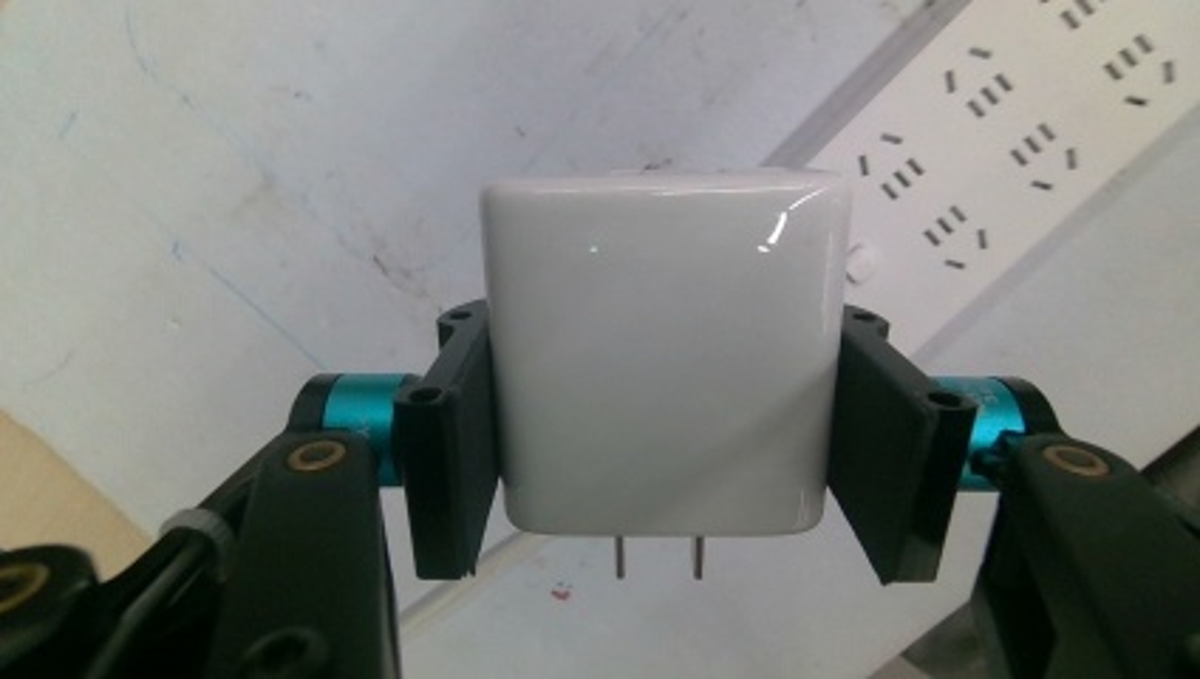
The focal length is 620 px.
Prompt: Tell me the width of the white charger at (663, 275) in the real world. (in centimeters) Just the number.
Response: 5.0

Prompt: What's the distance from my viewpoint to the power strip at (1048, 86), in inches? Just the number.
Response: 8.8

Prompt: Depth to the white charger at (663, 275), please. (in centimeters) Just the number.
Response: 8.5

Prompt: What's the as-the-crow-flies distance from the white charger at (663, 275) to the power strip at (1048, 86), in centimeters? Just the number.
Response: 22.5

